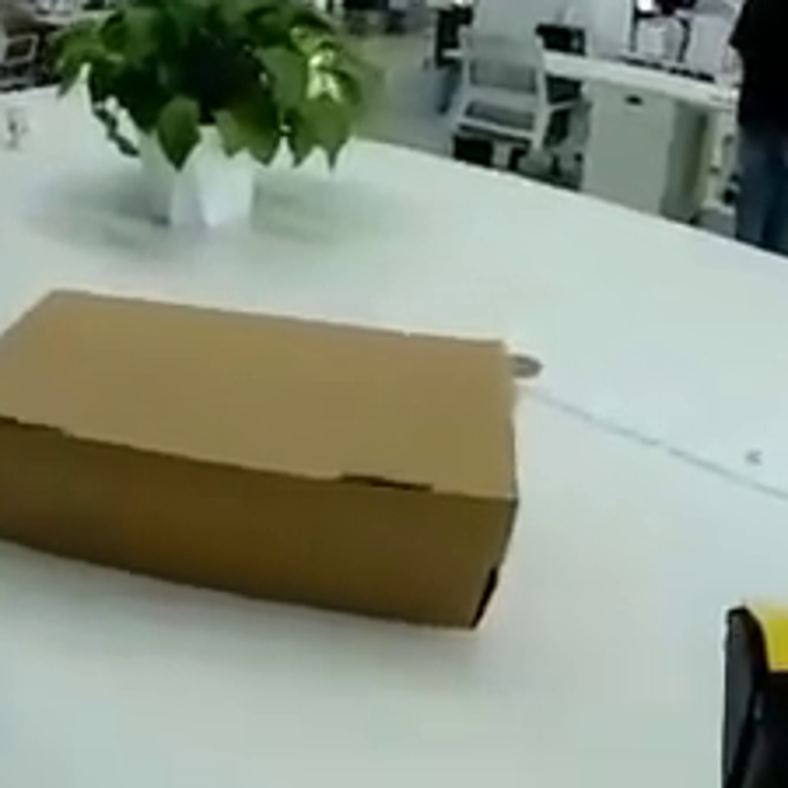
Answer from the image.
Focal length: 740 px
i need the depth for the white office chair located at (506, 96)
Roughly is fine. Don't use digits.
one hundred thirty-one inches
